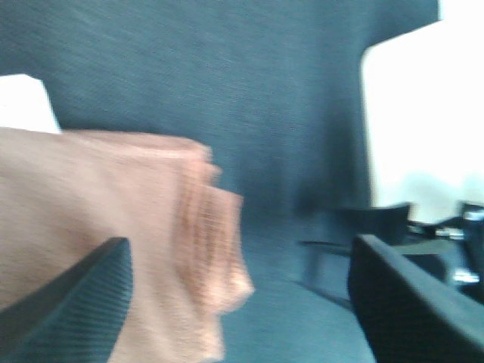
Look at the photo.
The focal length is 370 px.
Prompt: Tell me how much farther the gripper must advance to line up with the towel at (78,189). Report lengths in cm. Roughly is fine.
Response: Approximately 6 cm.

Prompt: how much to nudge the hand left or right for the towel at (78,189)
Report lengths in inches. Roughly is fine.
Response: Around 3 in to the left.

